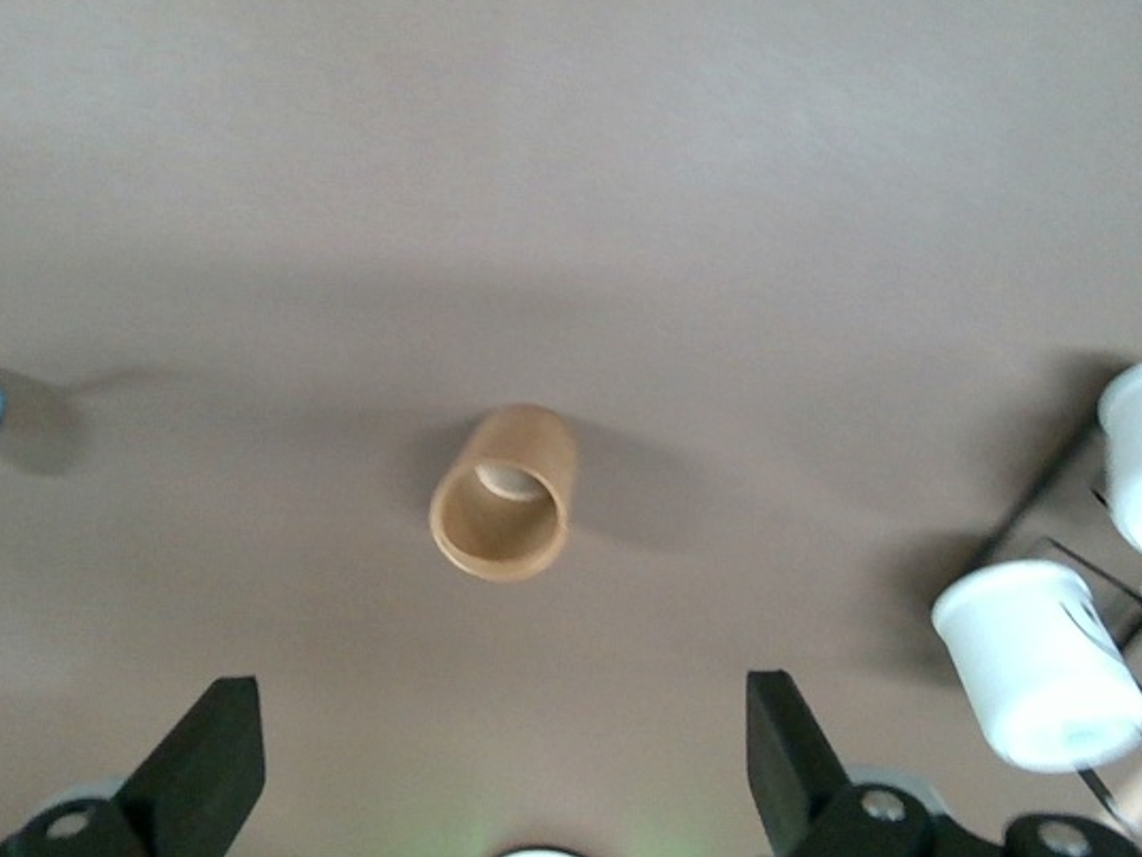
Tell me the width of the cup near (1057, 702) in the real world. Round it.
Around 9 cm.
Checking: how far is the cup near (1057, 702) from my camera right now? Round it.
Around 44 cm.
